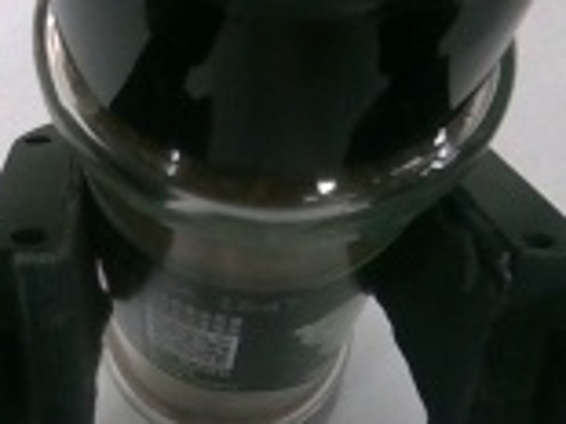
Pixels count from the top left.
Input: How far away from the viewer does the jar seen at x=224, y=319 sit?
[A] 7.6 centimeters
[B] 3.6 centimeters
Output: A
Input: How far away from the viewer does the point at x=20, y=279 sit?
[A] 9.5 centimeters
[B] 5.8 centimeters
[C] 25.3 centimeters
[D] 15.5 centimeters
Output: B
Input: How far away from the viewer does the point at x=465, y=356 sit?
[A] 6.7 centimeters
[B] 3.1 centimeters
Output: A
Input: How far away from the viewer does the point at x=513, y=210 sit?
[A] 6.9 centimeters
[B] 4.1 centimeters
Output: A
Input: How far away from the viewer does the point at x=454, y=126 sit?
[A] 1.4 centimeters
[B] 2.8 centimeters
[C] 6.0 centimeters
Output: C
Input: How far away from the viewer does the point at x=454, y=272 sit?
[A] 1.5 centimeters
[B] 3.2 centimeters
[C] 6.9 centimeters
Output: C
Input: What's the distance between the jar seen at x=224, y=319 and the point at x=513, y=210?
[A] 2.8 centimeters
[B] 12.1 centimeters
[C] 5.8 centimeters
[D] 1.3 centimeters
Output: A
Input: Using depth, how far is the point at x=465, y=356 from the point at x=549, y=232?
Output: 1.2 centimeters
